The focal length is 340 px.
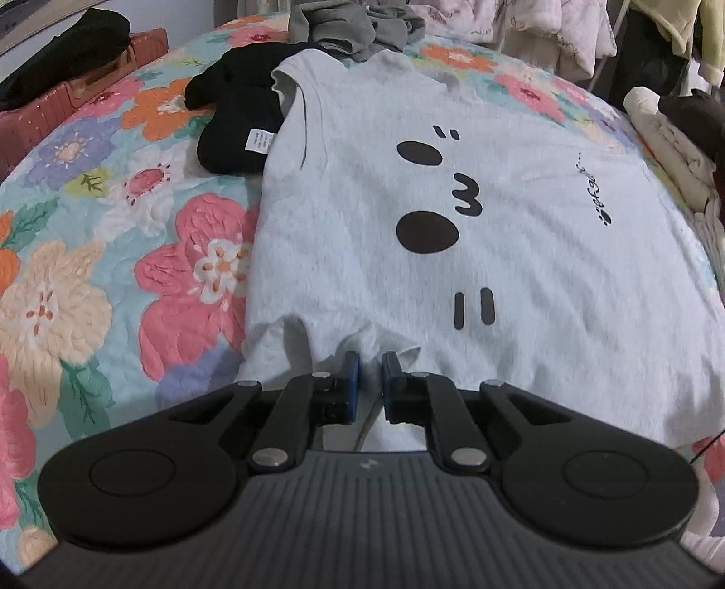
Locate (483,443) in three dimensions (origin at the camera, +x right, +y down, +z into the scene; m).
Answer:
(0.025, 0.035, 0.065)

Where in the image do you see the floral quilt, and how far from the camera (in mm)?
(136, 253), 227 mm

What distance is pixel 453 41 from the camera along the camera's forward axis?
2.339 ft

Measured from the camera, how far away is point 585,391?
0.205 m

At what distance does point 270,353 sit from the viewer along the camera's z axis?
169mm

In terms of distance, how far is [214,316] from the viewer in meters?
0.209

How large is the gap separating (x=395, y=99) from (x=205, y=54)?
401mm

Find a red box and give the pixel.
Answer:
(68,100)

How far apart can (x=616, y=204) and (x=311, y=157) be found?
39.8cm

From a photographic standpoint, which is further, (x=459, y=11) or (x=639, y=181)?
(x=459, y=11)

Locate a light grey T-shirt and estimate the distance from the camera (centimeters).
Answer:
[453,253], 25.8 centimeters

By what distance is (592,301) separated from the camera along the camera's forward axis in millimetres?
255

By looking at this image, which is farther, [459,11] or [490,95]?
[459,11]

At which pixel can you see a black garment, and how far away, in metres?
[235,118], 0.273 metres

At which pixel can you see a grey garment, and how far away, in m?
(354,27), 0.489 m

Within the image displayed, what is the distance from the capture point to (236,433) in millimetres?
72

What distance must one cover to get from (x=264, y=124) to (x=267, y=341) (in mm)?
208

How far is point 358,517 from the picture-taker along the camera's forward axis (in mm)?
46

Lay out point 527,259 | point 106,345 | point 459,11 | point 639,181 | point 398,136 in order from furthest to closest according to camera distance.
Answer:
point 459,11, point 639,181, point 398,136, point 527,259, point 106,345

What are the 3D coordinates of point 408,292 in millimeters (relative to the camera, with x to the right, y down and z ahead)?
(29, 8, 234)

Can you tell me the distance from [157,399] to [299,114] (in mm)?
265

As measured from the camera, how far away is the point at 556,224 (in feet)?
0.994
